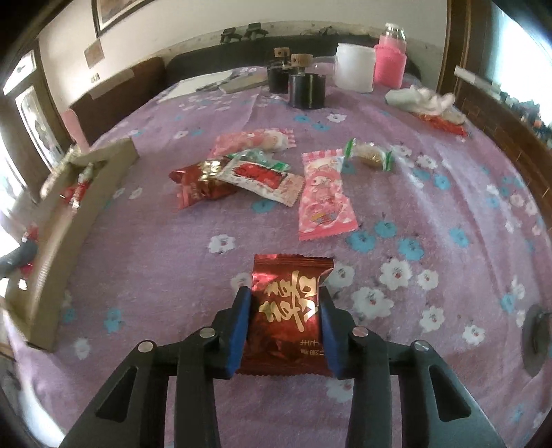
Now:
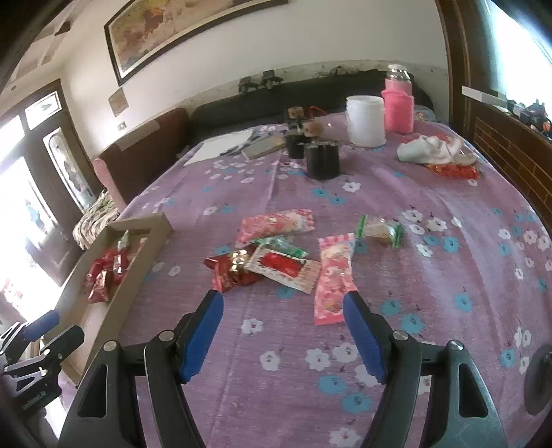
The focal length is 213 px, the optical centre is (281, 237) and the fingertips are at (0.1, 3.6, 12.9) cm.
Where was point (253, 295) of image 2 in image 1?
[224, 210]
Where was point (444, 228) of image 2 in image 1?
[434, 167]
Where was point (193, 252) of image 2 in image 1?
[158, 174]
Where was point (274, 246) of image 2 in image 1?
[251, 158]
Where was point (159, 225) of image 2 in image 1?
[123, 150]
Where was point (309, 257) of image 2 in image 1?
[291, 171]
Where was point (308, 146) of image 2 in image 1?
[294, 76]
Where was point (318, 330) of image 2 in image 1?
[303, 247]
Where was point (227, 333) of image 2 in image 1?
[191, 254]
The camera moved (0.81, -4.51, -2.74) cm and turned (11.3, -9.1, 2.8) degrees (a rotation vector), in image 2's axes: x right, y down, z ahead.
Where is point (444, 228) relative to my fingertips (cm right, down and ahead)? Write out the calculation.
Match in image 1: (434, 167)
Lens distortion: large, but it has little effect on this depth
Without the rotation = (434, 167) rotated by (-11.3, 9.1, -2.8) degrees = (479, 196)
Disparity in x = 479 − 444 = 35 px
Pixels from centre = 479 − 281 = 198 px
Depth = (focal length × move right − pixels from centre × move ahead) ÷ disparity = (213 × 0.81 − 198 × (-2.74)) ÷ 35 = (172.53 − (-542.52)) ÷ 35 = 715.05 ÷ 35 = 20.4 cm
Right of the camera ≈ 20.0 cm
Down from the camera ≈ -1.0 cm
Offset = (right, down, depth) − fingertips = (20.0, -1.0, 20.4) − (0.1, 3.6, 12.9) = (19.9, -4.6, 7.5) cm
Between the fingers? no
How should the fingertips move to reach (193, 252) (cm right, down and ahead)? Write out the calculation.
Match in image 1: (158, 174)
Lens distortion: too large to triangulate
Depth by eye ≈ 27.4 cm
Right of the camera ≈ -12.2 cm
Down from the camera ≈ 2.1 cm
Offset = (right, down, depth) − fingertips = (-12.2, 2.1, 27.4) − (0.1, 3.6, 12.9) = (-12.3, -1.5, 14.5) cm
Between the fingers? no
